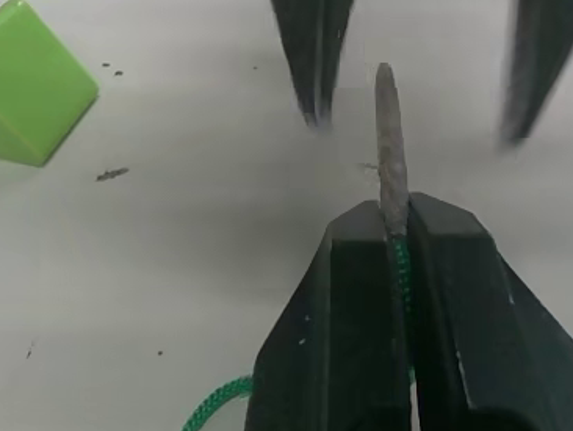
Distance of the lime green block seen at <11, 85> relative to the spot at <450, 342>? (Unit: m) Use a full sentence. The direct distance between the spot at <450, 342> and the lime green block seen at <11, 85> works out to 0.123 metres.
how far the spot at <22, 387> from the spot at <542, 83>
(Unit: m) Use a full sentence. From the spot at <22, 387> to the spot at <542, 83> it is 0.104 metres.
Where along the depth axis is the lime green block seen at <11, 85>, counting from the camera? (Unit: m) Use a full sentence. The distance between the lens and the lime green block seen at <11, 85> is 0.147 metres.
